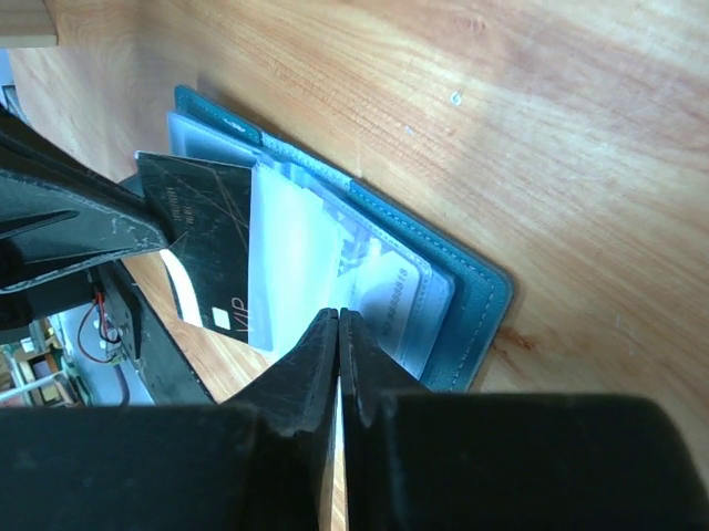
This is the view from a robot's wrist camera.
Can you tell how far point (425, 106) is from the camera? A rough figure will do.
12 cm

From where this photo was taken, how far away is point (591, 503)? A rough figure will do.
3 cm

Point (551, 268) nearer to the lens than point (33, 100)? True or false?
true

